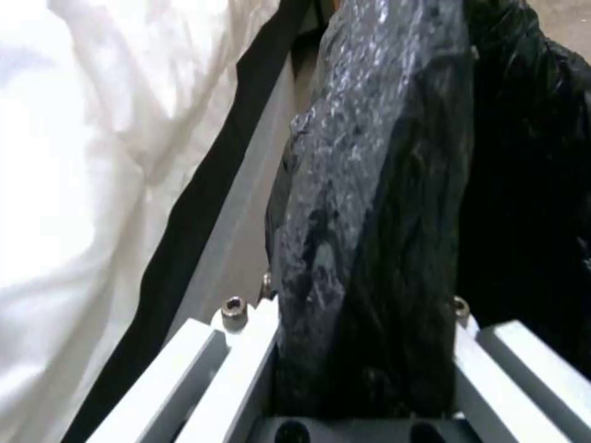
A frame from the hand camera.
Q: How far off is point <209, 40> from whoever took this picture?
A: ~36.7 cm
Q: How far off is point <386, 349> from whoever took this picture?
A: ~6.7 cm
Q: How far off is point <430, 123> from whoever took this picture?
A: ~6.1 cm
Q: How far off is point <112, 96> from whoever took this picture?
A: ~24.8 cm
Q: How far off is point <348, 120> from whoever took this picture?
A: ~6.8 cm
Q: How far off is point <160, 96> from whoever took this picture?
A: ~29.9 cm
